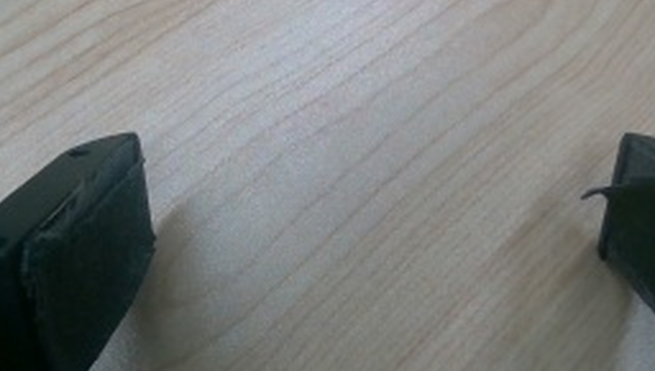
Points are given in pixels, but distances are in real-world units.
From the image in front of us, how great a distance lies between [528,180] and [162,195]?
6.9 centimetres

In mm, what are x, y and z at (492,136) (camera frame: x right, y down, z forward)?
(33, -10, 109)

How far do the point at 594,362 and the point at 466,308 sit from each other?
0.023 metres

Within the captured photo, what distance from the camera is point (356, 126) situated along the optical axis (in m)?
0.110

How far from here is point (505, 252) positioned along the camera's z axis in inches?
3.94

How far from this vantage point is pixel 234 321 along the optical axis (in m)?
0.096

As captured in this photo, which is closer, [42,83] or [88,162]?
[88,162]

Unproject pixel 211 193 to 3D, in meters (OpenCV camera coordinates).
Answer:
(-0.022, 0.001, 0.105)

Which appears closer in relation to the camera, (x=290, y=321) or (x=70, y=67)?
(x=290, y=321)

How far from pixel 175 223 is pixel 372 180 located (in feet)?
0.123

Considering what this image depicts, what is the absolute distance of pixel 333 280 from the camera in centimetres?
9.8

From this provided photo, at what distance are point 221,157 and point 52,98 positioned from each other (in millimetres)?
38

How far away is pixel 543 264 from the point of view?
9.9 cm

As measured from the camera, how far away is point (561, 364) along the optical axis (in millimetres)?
92

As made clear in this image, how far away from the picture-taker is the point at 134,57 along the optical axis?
11.7 cm

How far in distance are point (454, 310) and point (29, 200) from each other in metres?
0.068

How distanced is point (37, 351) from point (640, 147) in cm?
8.6

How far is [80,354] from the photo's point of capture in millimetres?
71

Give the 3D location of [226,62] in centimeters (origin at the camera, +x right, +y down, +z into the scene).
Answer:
(-2.1, -2.6, 11.7)

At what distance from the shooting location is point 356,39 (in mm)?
119
